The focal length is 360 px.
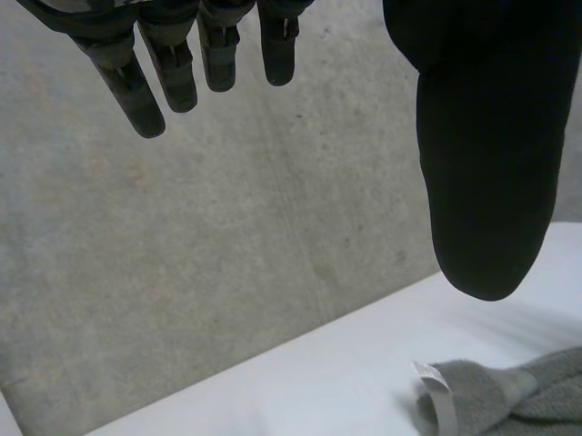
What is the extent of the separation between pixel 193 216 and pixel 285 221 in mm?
178

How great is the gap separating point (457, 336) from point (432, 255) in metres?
0.28

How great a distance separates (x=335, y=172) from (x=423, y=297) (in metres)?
0.32

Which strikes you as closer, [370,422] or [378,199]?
[370,422]

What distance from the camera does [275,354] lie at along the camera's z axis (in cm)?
70.1

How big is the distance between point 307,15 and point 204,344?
26.76 inches

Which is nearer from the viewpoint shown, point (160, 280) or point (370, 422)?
point (370, 422)

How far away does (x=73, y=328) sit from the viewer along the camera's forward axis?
62.0cm

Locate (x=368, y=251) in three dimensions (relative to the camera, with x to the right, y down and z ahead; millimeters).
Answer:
(167, 66, 778)

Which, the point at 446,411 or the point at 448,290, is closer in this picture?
the point at 446,411

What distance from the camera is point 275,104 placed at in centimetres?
69.9

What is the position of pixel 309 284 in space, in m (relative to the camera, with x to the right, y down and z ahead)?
(0.037, 0.133, 0.742)

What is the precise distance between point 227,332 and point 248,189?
28.4 cm

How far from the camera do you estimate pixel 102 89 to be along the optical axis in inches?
24.09

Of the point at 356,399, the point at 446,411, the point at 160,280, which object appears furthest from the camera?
the point at 160,280

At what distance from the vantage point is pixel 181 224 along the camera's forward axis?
2.168 feet

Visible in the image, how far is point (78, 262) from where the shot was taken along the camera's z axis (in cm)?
61.6

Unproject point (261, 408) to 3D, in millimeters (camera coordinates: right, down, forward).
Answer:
(-48, 294, 555)

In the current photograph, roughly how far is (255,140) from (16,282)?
479 mm

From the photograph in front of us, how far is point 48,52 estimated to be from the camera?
1.924 feet

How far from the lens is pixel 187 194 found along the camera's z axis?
0.66m

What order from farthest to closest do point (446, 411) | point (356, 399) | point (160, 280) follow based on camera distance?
point (160, 280) > point (356, 399) > point (446, 411)

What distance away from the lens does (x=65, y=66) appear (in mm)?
594
